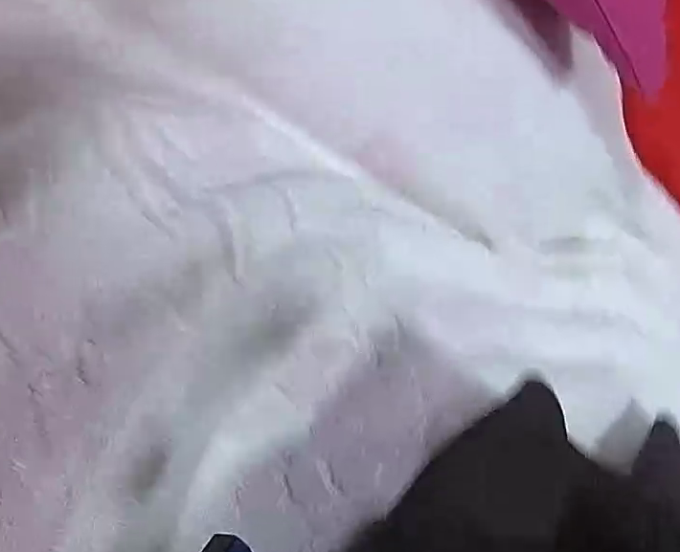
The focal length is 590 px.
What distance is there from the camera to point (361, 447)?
0.20 metres

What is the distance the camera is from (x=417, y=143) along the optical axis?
294 millimetres

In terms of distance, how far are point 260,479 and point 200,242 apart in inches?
3.30

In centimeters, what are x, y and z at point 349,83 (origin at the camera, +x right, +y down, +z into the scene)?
(0.1, -9.5, 28.1)

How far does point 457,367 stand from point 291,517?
102mm

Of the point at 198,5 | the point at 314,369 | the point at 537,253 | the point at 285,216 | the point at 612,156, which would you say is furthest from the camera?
the point at 612,156

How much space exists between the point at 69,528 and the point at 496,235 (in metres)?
0.25

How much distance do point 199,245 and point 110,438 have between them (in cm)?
7.6

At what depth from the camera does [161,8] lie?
26.1 centimetres

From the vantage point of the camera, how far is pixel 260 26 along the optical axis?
10.58 inches

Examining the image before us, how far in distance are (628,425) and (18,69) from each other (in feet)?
1.12

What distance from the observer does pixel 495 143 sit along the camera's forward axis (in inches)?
11.82

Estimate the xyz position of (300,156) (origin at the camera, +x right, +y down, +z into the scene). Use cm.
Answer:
(-1.9, -5.3, 25.9)

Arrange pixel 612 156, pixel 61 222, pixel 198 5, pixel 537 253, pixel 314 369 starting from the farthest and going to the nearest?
pixel 612 156 → pixel 537 253 → pixel 198 5 → pixel 314 369 → pixel 61 222

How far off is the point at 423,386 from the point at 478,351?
0.04 m

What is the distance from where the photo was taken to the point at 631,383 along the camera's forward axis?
0.974 feet

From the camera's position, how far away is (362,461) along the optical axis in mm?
192

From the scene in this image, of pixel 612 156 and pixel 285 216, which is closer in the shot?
pixel 285 216

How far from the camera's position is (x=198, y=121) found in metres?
0.24

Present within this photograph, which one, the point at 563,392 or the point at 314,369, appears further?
the point at 563,392

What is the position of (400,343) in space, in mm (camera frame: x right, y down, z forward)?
(24, 27, 231)

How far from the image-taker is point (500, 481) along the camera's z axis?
20.3 cm

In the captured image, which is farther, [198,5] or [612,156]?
[612,156]
